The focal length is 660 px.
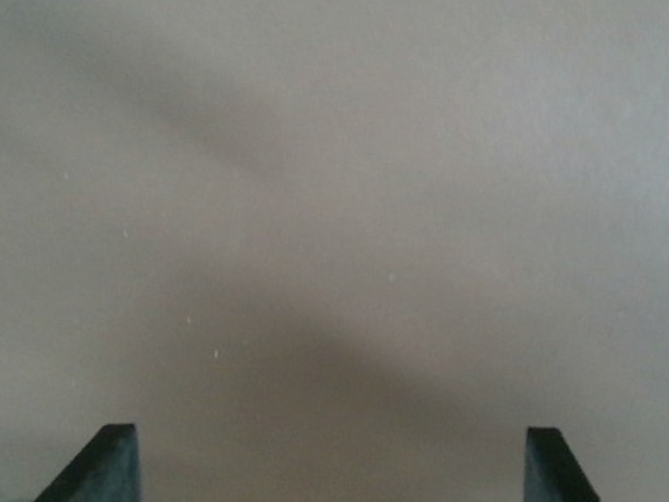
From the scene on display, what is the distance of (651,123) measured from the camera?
340 millimetres

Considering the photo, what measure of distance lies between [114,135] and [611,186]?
26.6 centimetres

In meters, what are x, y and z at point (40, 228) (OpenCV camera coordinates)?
(-0.157, -0.012, 0.361)

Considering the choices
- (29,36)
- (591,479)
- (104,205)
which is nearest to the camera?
(29,36)

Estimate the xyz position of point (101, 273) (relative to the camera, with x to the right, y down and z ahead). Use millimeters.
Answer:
(-127, 12, 369)

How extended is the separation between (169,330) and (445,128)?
191mm

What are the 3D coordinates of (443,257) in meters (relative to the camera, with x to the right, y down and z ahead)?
(0.061, 0.003, 0.367)

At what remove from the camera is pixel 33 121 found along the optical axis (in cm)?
34.1

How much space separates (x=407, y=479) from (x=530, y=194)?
19.4 cm

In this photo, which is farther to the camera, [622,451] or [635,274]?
[622,451]

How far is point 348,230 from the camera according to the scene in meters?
0.361

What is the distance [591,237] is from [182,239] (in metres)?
0.226

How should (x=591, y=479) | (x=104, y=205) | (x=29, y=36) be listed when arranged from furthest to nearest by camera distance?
(x=591, y=479) > (x=104, y=205) > (x=29, y=36)

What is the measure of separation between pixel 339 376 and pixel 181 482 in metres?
0.121

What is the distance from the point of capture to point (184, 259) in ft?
1.203

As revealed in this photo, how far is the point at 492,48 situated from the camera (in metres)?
0.327

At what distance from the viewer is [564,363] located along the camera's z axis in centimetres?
39.1

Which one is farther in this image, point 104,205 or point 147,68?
point 104,205

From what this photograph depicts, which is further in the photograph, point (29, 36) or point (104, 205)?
point (104, 205)

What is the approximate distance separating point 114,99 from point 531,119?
0.216m

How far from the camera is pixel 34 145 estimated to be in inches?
13.57

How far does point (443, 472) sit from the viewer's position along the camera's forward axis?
41.7 cm

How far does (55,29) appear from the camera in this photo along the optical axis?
325 millimetres
